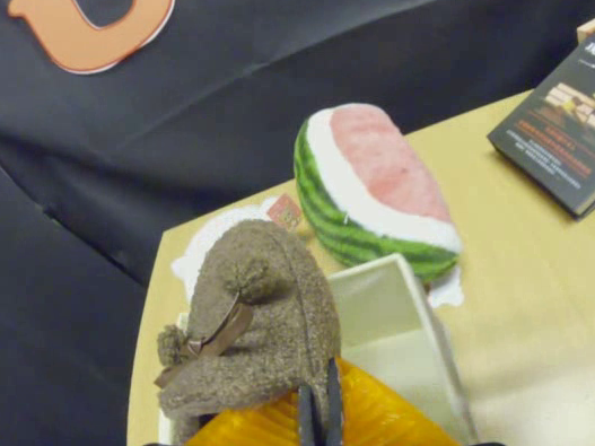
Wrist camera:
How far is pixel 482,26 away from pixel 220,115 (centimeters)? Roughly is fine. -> approximately 53 centimeters
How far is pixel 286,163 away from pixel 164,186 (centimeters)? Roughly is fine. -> approximately 27 centimeters
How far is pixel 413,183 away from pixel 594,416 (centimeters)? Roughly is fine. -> approximately 33 centimeters
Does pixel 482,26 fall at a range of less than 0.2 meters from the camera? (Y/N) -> N
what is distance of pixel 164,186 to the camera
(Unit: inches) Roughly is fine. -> approximately 29 inches
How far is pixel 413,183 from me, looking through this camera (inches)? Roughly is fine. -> approximately 14 inches
